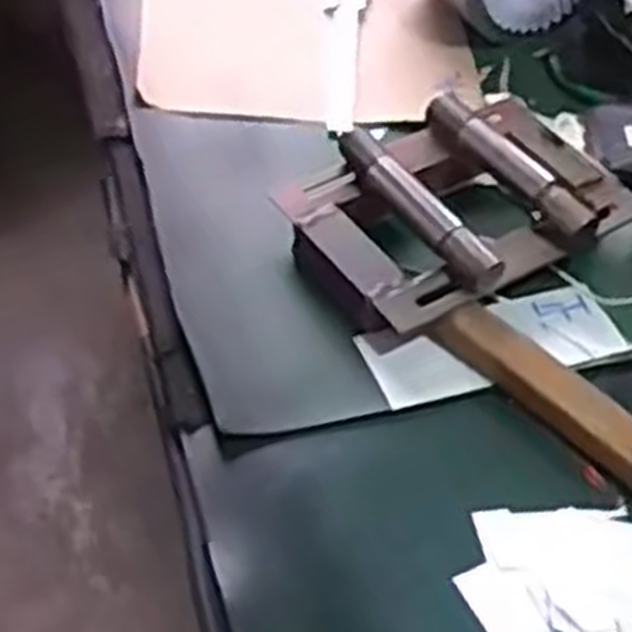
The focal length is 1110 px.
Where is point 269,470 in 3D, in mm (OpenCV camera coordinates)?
(-24, 80, 572)

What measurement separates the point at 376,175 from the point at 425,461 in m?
0.182

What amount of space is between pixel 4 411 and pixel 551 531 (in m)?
1.150

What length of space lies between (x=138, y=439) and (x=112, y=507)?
106 mm

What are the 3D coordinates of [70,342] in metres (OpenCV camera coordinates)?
(-0.405, 0.044, 1.848)

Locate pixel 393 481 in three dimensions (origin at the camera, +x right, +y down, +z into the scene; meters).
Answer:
(0.040, 0.086, 0.574)

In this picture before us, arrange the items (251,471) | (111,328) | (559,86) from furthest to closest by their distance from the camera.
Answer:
(111,328) → (559,86) → (251,471)

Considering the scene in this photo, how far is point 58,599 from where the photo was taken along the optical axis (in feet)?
4.455

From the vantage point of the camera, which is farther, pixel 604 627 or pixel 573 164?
pixel 573 164

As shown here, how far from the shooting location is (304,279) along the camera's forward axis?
67.3cm

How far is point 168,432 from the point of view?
58.5cm

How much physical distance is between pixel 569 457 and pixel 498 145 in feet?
0.703

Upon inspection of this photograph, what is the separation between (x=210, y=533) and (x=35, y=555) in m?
0.920

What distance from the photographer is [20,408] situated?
5.099 ft

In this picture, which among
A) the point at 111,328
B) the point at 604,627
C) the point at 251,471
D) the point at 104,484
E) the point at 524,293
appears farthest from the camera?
the point at 111,328

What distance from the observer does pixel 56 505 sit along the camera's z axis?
1.428 m

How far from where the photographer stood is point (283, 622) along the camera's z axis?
517 mm

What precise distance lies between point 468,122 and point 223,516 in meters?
0.295

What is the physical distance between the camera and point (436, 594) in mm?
530

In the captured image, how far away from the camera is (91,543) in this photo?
139.1 centimetres

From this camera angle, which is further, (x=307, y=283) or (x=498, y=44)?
(x=498, y=44)

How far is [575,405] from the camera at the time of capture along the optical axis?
59.4 centimetres

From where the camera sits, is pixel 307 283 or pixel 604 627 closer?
pixel 604 627
